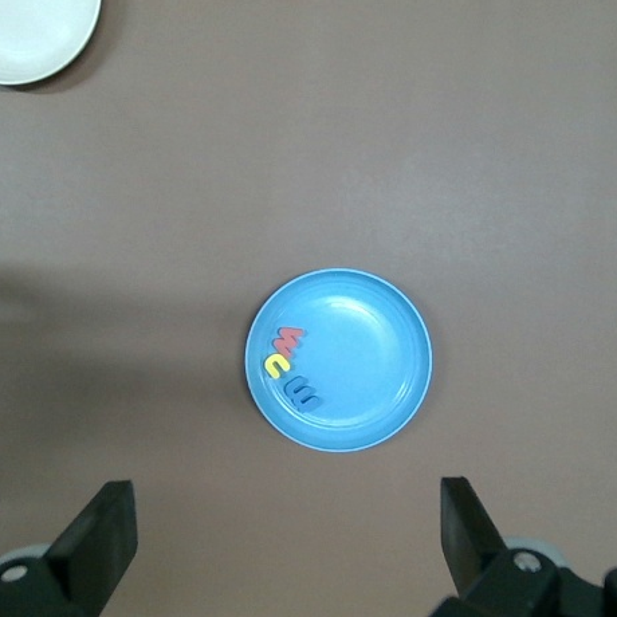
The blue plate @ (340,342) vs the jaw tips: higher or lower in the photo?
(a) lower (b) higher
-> b
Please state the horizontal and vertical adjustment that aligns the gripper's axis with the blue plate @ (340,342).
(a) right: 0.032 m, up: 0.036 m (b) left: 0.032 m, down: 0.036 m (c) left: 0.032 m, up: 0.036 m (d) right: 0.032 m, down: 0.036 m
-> d
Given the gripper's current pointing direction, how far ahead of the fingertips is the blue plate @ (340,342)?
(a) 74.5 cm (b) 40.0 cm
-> b
